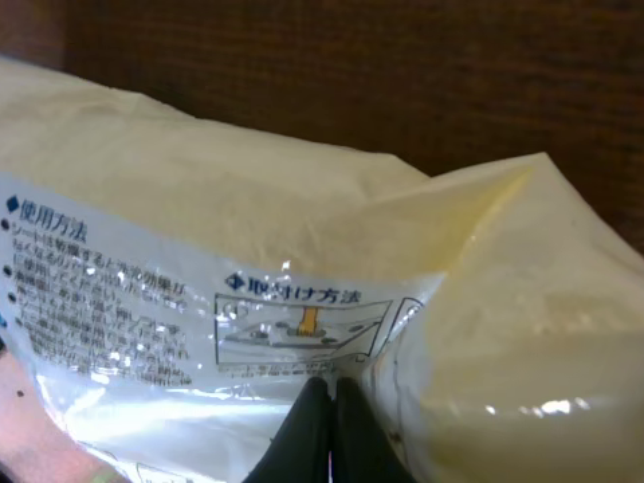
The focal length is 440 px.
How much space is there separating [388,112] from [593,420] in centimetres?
6.2

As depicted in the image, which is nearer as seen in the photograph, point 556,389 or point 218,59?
point 556,389

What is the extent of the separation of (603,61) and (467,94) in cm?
2.0

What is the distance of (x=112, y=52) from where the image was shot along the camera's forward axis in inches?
4.64

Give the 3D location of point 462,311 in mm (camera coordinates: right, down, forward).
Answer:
(24, 12, 74)

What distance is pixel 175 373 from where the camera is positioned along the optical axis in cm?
8.9

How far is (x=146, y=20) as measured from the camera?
106 millimetres

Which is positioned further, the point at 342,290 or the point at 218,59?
the point at 218,59

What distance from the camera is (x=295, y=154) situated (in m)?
0.09

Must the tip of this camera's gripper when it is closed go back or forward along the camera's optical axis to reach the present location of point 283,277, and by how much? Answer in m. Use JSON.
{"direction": "back", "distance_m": 0.018}

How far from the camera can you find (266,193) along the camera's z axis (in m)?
0.08

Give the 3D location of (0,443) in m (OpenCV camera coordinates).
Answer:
(-0.275, 0.173, 0.375)

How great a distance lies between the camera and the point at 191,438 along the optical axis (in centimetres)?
9.9

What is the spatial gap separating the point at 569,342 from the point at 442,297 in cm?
2.1

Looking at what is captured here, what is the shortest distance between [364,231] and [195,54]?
0.203 feet

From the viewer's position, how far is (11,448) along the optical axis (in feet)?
1.18

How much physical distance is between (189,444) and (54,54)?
0.12 metres

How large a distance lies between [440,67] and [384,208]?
0.084ft

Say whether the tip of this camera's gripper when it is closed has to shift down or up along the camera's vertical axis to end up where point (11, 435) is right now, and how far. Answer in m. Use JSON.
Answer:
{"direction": "down", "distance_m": 0.117}

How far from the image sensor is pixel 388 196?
0.245 feet

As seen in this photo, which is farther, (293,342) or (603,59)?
(293,342)

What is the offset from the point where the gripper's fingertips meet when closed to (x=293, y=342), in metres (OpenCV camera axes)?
(-0.007, -0.015, -0.012)

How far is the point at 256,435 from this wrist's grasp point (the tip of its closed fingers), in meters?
0.02

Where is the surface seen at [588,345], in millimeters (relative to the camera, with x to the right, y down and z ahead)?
(41, 16, 66)

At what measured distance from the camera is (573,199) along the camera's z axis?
6.7cm
